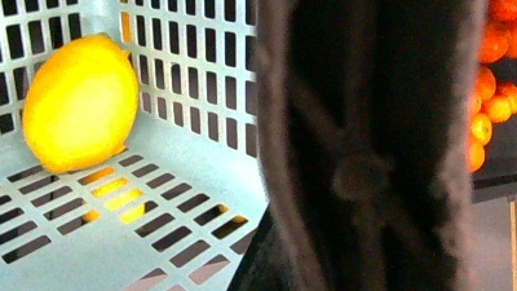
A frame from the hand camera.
(1) For my lab report, what is the width of the lemon?
A. 6.9 cm
B. 4.1 cm
C. 1.5 cm
D. 2.5 cm
Solution: A
